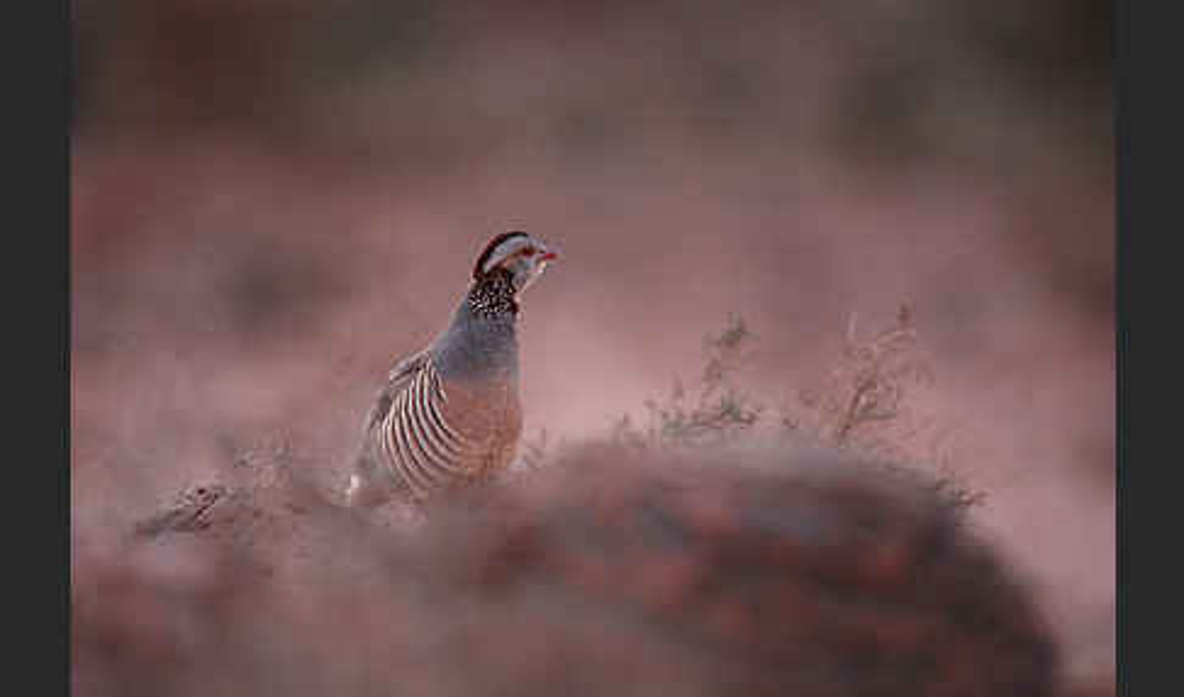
Question: Estimate the bird @ column 454, row 391's real width, not how big it looks in the image.
Answer: It's about 0.4 feet across.

Question: Estimate the camera's range to the bird @ column 454, row 391.
Answer: It's 4.6 feet away.

